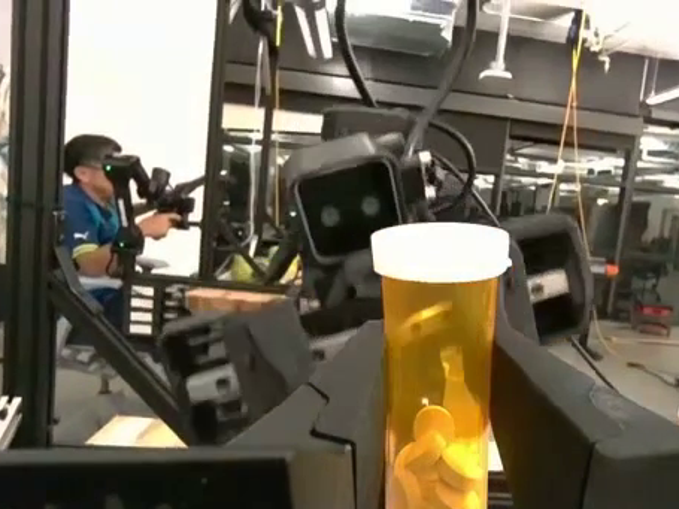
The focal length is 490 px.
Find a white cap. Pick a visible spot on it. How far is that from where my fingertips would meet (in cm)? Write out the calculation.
Where the fingertips would meet: pixel (448, 348), depth ≈ 10.9 cm
White cap: pixel (436, 253), depth ≈ 8.8 cm
Forward = object depth - fingertip depth = 8.8 - 10.9 = -2.1 cm
Right of the fingertips ≈ -0.4 cm
Down from the fingertips ≈ -2.1 cm
Total distance = √(forward² + right² + down²) = √((-2.1)² + (-0.4)² + (-2.1)²) = 3.0 cm
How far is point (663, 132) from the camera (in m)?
4.479
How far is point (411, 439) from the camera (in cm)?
9.2
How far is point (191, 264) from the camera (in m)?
1.816
